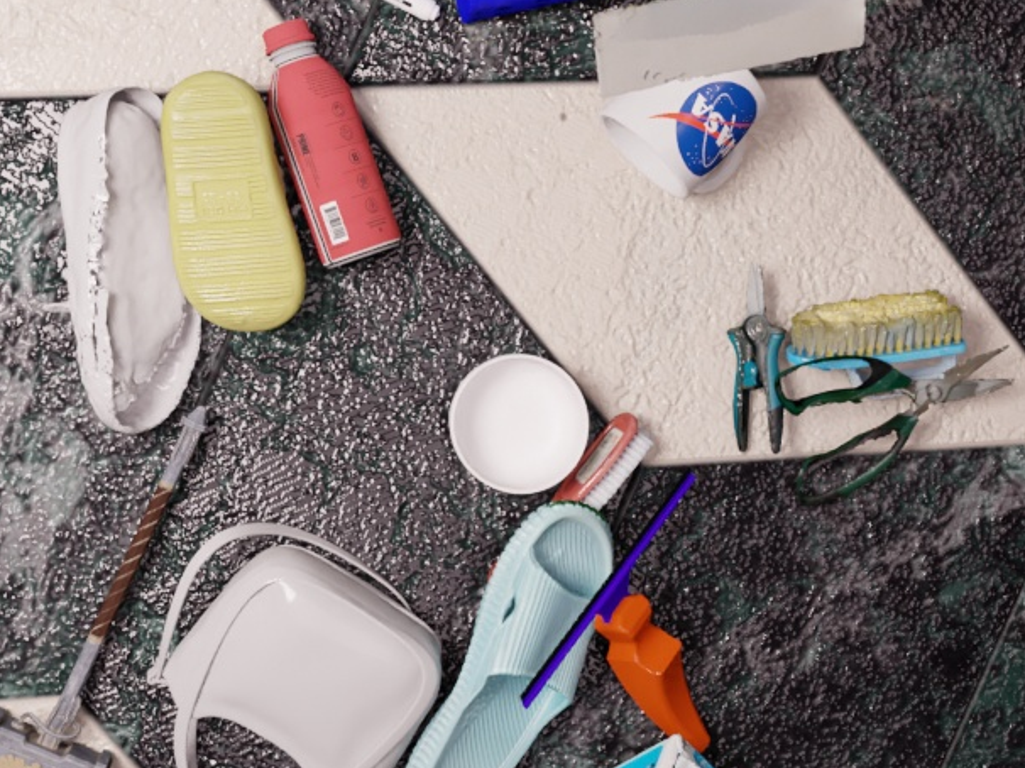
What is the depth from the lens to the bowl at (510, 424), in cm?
117.6
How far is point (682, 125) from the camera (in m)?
1.119
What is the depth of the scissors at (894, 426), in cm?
121.1
